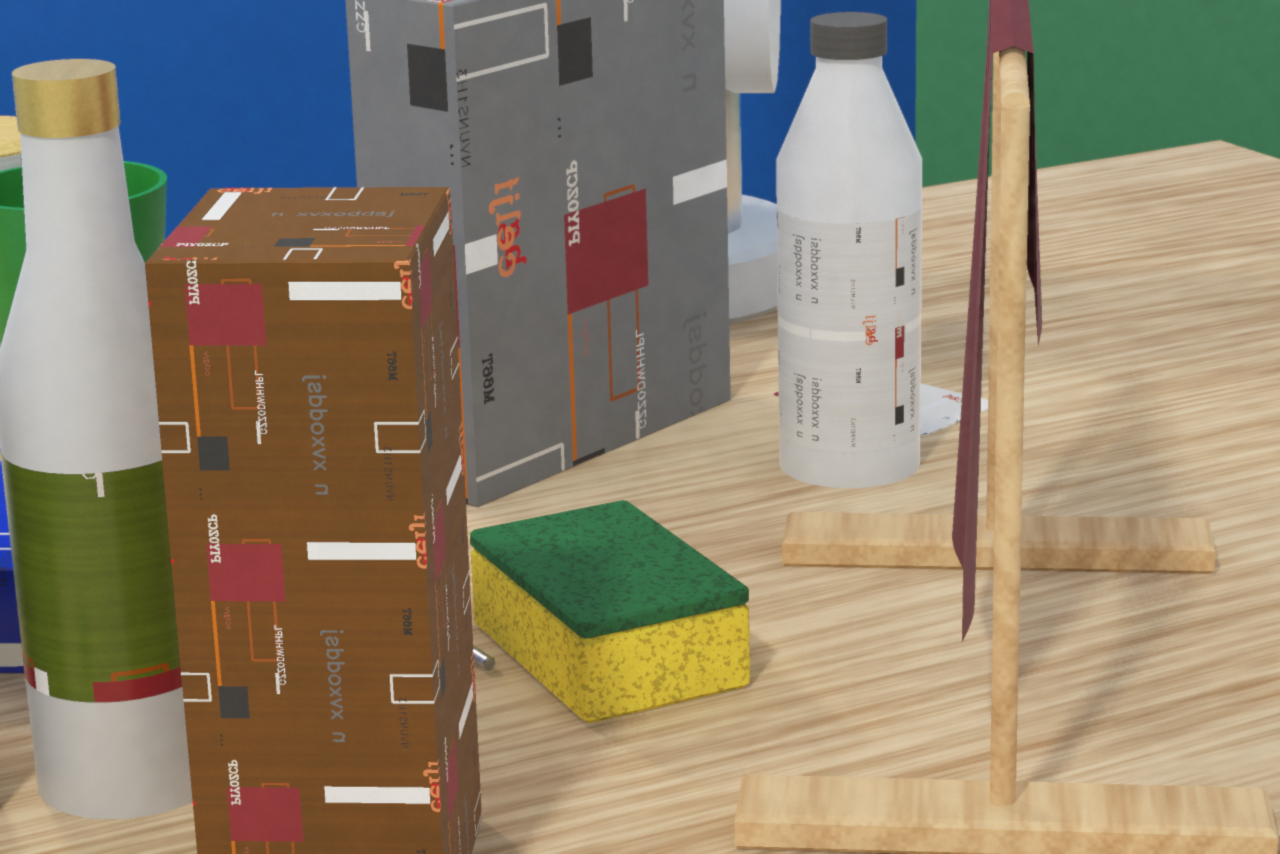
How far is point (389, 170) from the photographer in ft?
3.599

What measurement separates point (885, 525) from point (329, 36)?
0.828 meters

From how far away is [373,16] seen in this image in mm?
1079

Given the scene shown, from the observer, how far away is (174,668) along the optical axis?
863 millimetres

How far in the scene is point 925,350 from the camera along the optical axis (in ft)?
4.250

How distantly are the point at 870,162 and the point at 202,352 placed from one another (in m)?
0.413

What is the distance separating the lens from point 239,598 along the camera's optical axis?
76.1 cm

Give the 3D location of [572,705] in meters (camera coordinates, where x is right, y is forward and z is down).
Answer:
(-0.023, 0.931, 0.093)

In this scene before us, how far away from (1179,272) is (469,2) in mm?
491

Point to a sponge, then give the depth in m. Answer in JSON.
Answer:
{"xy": [610, 609], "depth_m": 0.923}

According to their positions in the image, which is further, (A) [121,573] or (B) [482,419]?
(B) [482,419]

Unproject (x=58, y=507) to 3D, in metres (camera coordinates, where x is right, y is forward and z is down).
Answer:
(-0.175, 0.837, 0.024)

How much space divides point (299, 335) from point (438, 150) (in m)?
0.352

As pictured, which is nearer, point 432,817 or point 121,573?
point 432,817

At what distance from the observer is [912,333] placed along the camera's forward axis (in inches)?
44.09

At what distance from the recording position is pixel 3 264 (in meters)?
1.165

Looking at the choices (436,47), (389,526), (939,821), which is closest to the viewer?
(389,526)

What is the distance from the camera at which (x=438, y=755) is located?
775mm
